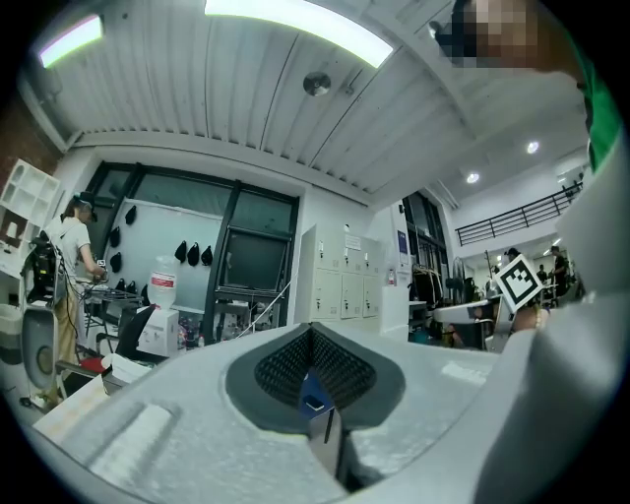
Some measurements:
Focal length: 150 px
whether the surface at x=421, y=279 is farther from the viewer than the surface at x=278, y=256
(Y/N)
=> Y.
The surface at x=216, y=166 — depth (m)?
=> 1.66 m.
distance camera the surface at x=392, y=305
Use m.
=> 1.62 m.
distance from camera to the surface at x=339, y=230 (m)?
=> 1.57 m.
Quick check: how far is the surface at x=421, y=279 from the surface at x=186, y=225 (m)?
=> 4.16 m.
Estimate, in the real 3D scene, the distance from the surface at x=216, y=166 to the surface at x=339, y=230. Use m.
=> 1.84 m.
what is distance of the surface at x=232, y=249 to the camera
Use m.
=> 1.88 m.
